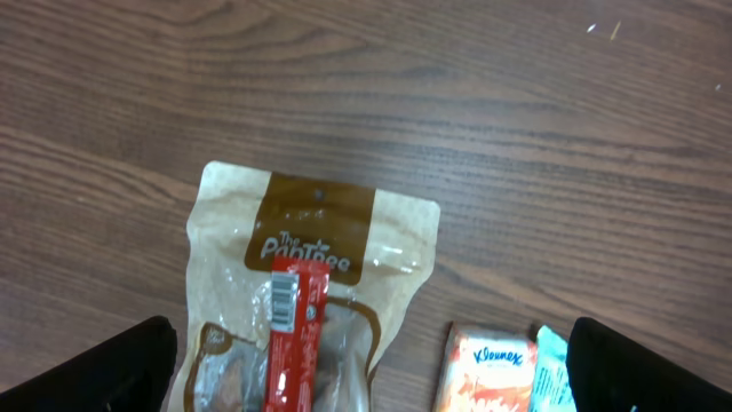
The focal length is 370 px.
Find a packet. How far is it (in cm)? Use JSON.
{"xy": [488, 364], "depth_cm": 22.3}
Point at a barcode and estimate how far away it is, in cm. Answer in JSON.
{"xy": [286, 280], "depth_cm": 21.2}
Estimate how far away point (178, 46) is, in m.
0.241
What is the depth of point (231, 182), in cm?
24.0
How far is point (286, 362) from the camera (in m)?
0.209
